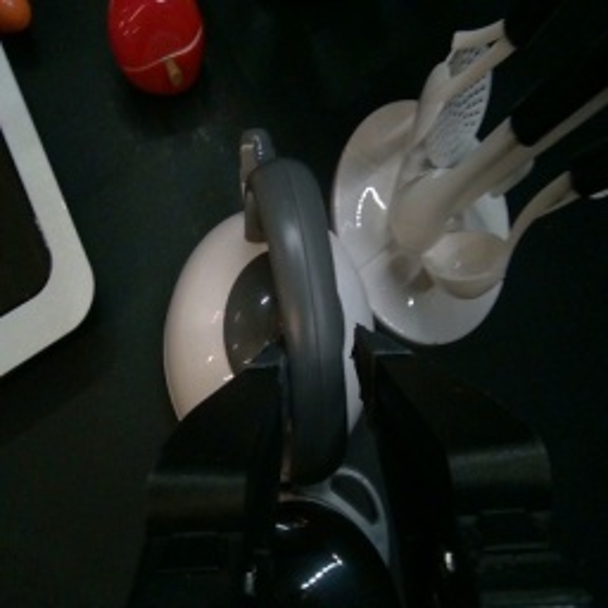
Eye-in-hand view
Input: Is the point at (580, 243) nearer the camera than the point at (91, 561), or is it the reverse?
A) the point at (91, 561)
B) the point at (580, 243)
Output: A) the point at (91, 561)
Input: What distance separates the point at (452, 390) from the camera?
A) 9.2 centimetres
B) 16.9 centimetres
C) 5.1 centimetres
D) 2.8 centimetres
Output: A) 9.2 centimetres
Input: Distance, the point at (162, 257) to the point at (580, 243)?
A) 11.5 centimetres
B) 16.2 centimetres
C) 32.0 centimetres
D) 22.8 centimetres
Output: C) 32.0 centimetres
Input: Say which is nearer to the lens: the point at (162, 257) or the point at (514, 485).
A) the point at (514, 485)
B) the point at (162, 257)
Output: A) the point at (514, 485)
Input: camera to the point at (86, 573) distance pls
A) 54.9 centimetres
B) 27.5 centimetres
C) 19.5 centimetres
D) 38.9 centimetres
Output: C) 19.5 centimetres
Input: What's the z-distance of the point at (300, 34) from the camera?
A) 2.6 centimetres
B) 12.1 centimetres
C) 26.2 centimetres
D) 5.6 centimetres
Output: C) 26.2 centimetres
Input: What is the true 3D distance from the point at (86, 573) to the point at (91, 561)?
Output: 0.5 centimetres
